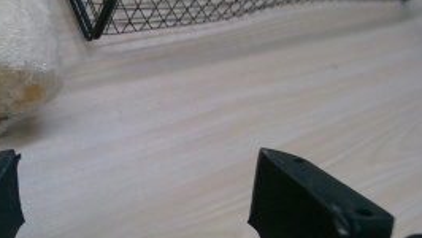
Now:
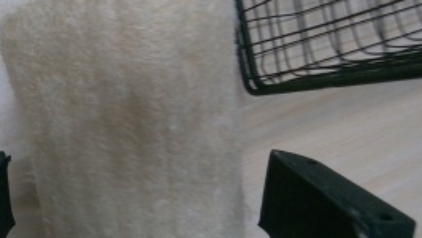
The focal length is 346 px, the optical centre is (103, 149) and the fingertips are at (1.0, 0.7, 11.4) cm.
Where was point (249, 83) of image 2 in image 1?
[83, 24]
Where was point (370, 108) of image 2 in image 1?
[189, 67]
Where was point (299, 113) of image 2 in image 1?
[135, 65]
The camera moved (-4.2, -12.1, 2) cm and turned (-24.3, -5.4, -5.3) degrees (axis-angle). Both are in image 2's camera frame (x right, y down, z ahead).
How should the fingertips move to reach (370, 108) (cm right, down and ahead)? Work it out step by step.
In image 1: (189, 67)
Lens distortion: small
With the camera's turn undone = (189, 67) rotated by (24.3, 5.4, 5.3) degrees = (266, -111)
Disparity in y = -111 − 108 = -219 px
Pixels from centre = -111 − 149 = -260 px
Depth = (focal length × move down − pixels from centre × move ahead) ÷ disparity = (346 × (-12.1) − (-260) × 2) ÷ (-219) = (-4186.6 − (-520)) ÷ (-219) = -3666.6 ÷ (-219) = 16.7 cm
Right of the camera = (x − centre x) × depth ÷ focal length = (370 − 103) × 16.7 ÷ 346 = 12.9 cm
Down from the camera = (y − centre y) × depth ÷ focal length = (108 − 149) × 16.7 ÷ 346 = -2.0 cm
From the fingertips = (right, down, depth) − fingertips = (12.9, -2.0, 16.7) − (1.0, 0.7, 11.4) = (11.9, -2.7, 5.3) cm
If I closed now, would that point be between the fingertips? no
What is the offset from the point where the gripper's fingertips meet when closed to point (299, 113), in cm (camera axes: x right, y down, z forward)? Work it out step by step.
In image 1: (135, 65)
Lens distortion: small
With the camera's turn undone = (135, 65) rotated by (24.3, 5.4, 5.3) degrees = (198, -118)
Disparity in y = -118 − 113 = -231 px
Pixels from centre = -118 − 149 = -267 px
Depth = (focal length × move down − pixels from centre × move ahead) ÷ disparity = (346 × (-12.1) − (-267) × 2) ÷ (-231) = (-4186.6 − (-534)) ÷ (-231) = -3652.6 ÷ (-231) = 15.8 cm
Right of the camera = (x − centre x) × depth ÷ focal length = (299 − 103) × 15.8 ÷ 346 = 9.0 cm
Down from the camera = (y − centre y) × depth ÷ focal length = (113 − 149) × 15.8 ÷ 346 = -1.6 cm
From the fingertips = (right, down, depth) − fingertips = (9.0, -1.6, 15.8) − (1.0, 0.7, 11.4) = (8.0, -2.3, 4.4) cm
If I closed now, would that point be between the fingertips? no
